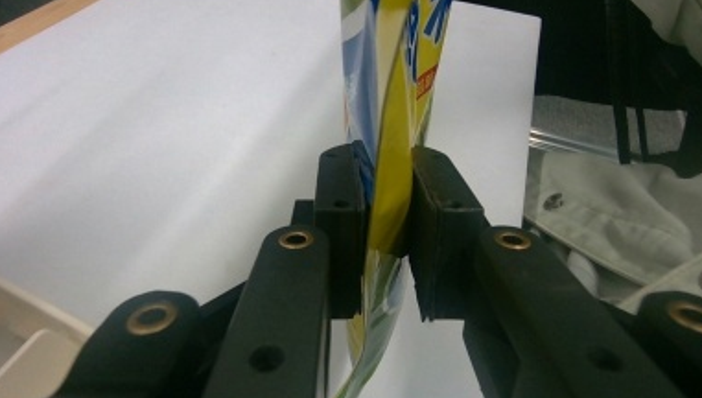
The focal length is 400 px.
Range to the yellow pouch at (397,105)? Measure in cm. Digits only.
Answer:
8
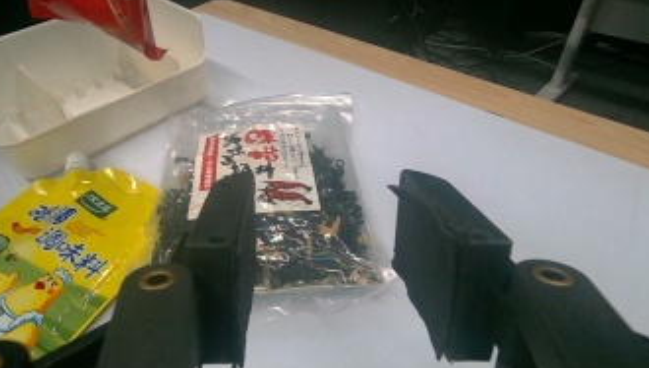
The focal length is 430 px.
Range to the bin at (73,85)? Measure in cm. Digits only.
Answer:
48
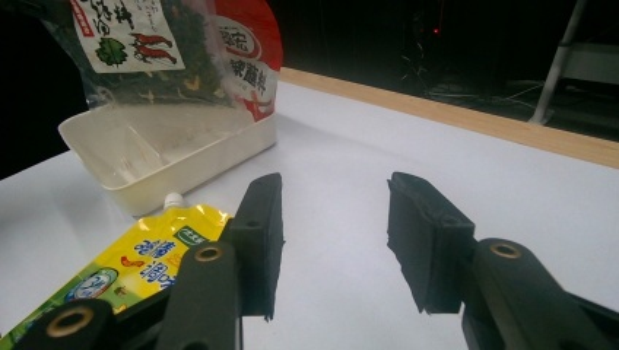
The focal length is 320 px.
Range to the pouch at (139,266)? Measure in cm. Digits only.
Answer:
28
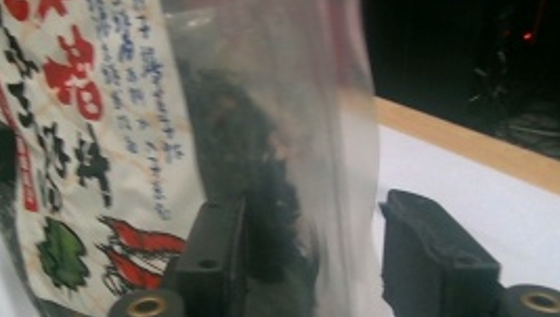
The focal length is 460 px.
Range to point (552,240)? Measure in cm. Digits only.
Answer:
37
